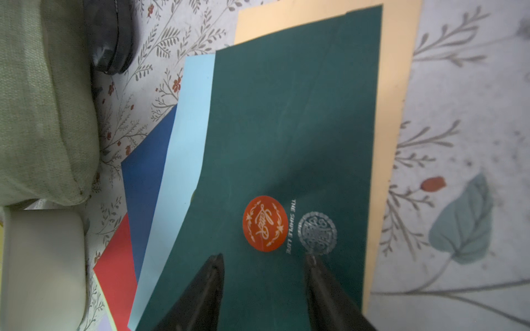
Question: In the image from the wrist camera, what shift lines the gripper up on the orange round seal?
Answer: Just 0.001 metres to the right and 0.006 metres up.

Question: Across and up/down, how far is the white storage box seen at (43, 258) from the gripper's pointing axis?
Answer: To line the gripper up with the white storage box seen at (43, 258) in its own frame, it should move 0.251 metres to the left and 0.097 metres down.

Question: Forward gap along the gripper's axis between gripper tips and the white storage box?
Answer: 0.078 metres from the fingertips.

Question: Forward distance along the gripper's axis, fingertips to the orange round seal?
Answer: Approx. 0.023 metres.

